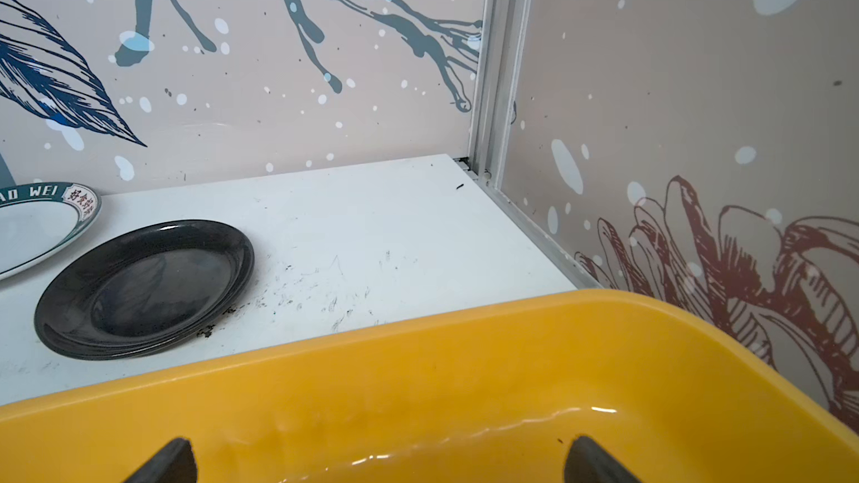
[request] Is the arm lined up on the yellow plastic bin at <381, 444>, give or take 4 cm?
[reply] no
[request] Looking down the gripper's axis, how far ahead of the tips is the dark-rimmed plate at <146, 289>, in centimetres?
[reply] 19.4
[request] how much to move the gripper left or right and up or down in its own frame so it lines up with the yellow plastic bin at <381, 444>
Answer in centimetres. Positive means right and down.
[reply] (0.2, 8.8)
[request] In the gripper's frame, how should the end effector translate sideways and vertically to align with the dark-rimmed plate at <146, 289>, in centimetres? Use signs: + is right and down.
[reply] (-18.6, 8.2)
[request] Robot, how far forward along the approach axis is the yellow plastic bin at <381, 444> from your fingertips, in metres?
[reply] 0.067
